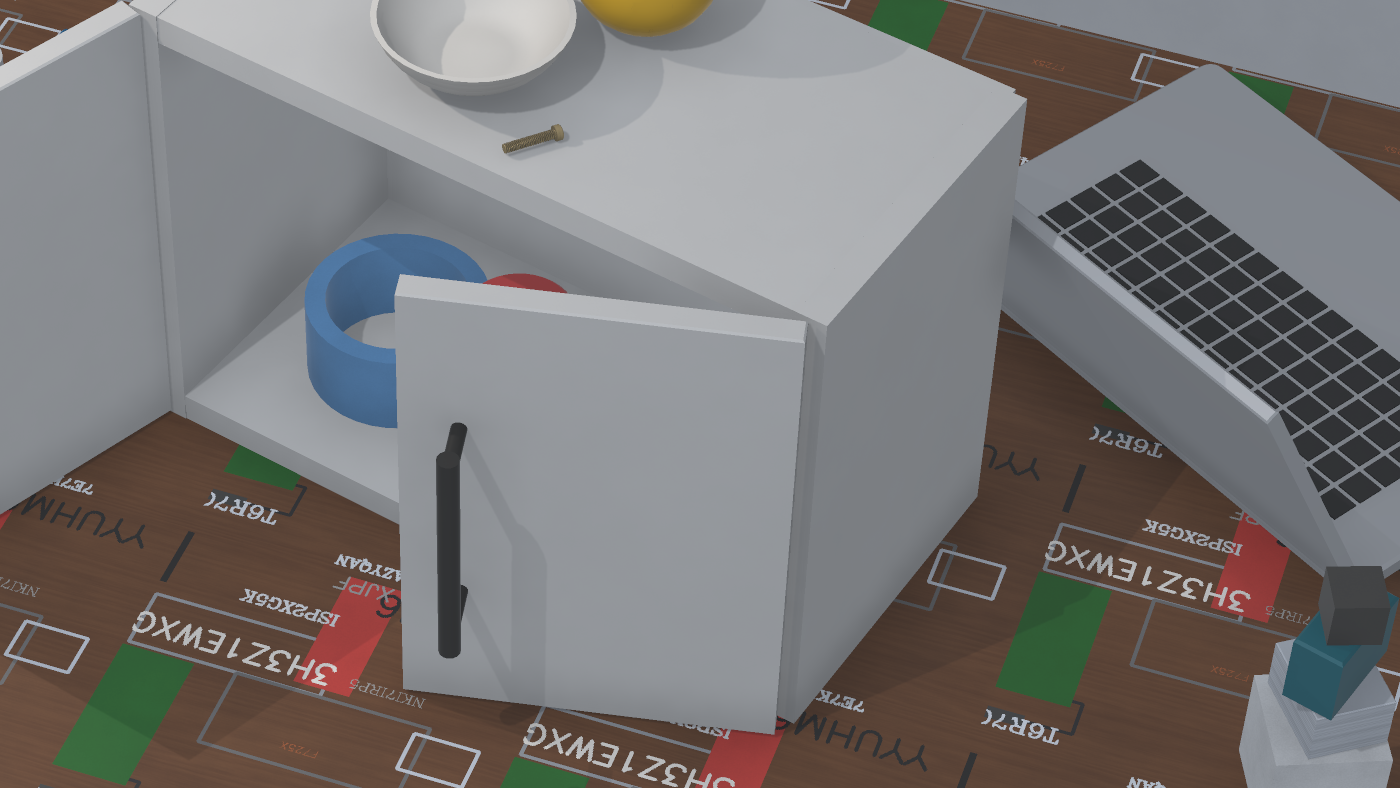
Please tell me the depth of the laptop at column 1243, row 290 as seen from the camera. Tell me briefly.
It's 2.24m away.
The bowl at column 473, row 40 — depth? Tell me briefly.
Close to 1.95m.
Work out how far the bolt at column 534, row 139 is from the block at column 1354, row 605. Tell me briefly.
I get 0.43m.
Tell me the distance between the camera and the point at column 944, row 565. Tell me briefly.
Approximately 2.10m.
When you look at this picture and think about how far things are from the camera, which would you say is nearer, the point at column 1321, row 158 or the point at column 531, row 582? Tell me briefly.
The point at column 531, row 582 is closest.
